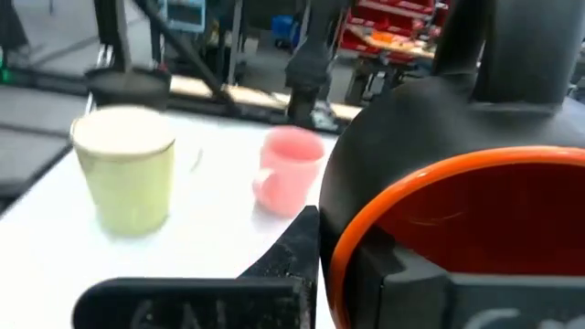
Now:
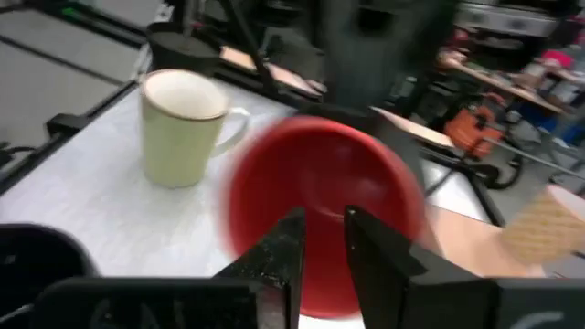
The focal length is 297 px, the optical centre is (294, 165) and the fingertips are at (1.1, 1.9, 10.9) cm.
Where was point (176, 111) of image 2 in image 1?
[117, 152]
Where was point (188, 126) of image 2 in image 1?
[135, 164]
